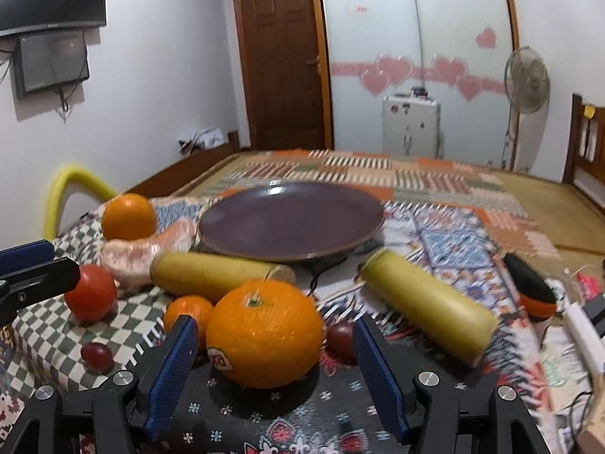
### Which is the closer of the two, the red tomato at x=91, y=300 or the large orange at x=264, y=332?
The large orange.

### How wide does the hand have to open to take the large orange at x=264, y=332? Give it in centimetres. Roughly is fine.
6 cm.

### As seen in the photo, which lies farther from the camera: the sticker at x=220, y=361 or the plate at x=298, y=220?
The plate.

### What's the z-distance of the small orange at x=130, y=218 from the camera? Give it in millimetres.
280 mm.

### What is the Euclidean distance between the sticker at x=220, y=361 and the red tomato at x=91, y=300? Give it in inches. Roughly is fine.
5 in.

